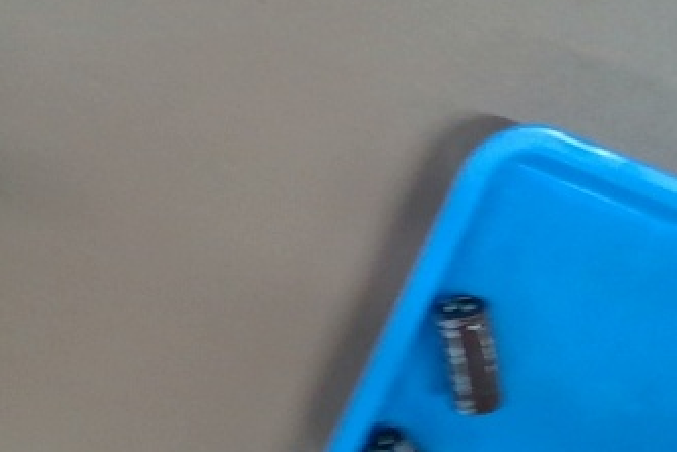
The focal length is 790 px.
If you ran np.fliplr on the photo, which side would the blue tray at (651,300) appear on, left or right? left
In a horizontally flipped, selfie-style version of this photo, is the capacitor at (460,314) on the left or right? left
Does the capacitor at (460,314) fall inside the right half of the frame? yes
